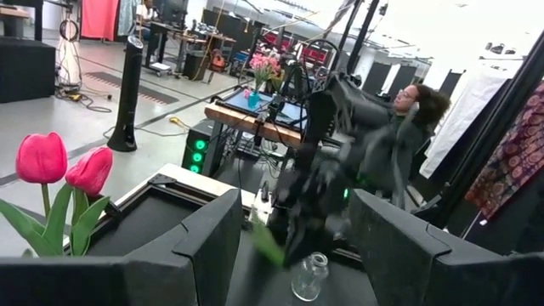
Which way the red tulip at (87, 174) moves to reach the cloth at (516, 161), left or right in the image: right.
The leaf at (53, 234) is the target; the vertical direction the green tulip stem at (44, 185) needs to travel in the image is down.
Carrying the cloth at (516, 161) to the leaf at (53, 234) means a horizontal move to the left in the frame.
